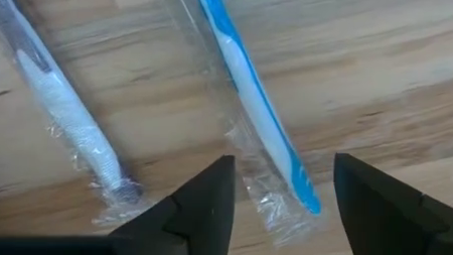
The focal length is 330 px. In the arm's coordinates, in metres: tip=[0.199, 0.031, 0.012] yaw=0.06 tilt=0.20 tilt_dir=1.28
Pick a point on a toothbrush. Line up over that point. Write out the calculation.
Toothbrush: at (258, 106)
Where the gripper would land: (280, 149)
Gap right in the picture ≈ -0.009 m
Gap up in the picture ≈ 0.018 m
Picture right, in the arm's axes = (cos(yaw), sin(yaw)) = (cos(0.06), sin(0.06)) = (0.998, 0.060)
Picture up, in the arm's axes = (-sin(yaw), cos(yaw)) = (-0.060, 0.998)
Move = gap right × picture right + gap up × picture up = -0.009 × (0.998, 0.060) + 0.018 × (-0.060, 0.998) = (-0.010, 0.017) m
Goal = tip + move = (0.199, 0.031) + (-0.010, 0.017) = (0.189, 0.048) m
Distance to move = √((-0.010)² + 0.017²) = 0.01972 m
Already lined up (within 0.02 m)? 0.01972 < 0.02, so yes
